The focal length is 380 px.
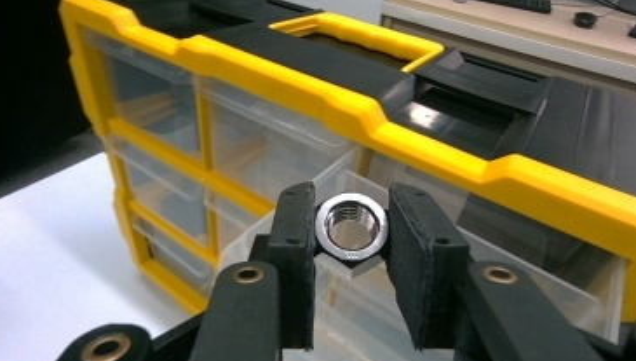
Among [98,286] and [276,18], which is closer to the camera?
[276,18]

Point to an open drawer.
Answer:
(370,332)

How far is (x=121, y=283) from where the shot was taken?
450mm

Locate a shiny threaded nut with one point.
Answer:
[349,227]

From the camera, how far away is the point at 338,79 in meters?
0.204

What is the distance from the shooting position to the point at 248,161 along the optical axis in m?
0.262

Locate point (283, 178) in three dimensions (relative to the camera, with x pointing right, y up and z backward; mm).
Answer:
(-23, 1, -250)

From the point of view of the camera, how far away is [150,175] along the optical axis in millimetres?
321

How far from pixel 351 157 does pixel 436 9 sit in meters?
1.097

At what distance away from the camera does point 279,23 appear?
281mm

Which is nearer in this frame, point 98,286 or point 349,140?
point 349,140

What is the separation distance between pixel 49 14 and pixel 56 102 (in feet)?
0.995

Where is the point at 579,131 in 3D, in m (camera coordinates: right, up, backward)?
(0.129, 0.024, -0.185)

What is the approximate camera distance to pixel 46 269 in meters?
0.455

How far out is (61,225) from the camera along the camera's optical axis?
510 millimetres

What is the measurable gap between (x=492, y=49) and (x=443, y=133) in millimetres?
1058

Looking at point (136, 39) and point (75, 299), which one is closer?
point (136, 39)

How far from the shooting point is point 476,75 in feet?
0.781

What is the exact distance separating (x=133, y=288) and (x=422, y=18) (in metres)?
1.054
